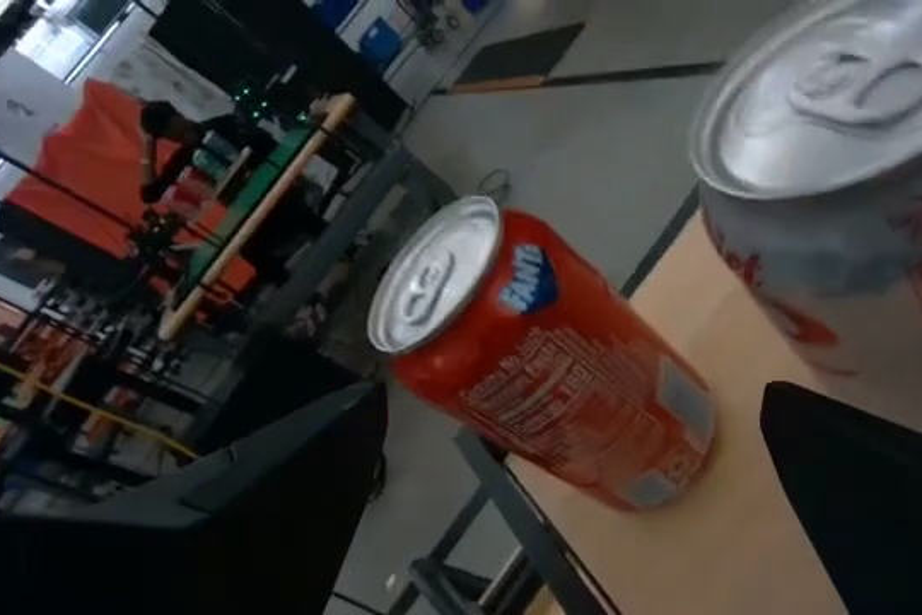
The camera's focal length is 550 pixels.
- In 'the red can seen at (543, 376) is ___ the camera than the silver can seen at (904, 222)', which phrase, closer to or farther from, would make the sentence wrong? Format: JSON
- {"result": "closer to"}
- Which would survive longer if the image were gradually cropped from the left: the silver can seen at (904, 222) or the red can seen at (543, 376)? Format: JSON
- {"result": "the silver can"}
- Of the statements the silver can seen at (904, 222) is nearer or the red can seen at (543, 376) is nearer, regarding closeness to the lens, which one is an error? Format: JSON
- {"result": "the red can is nearer"}
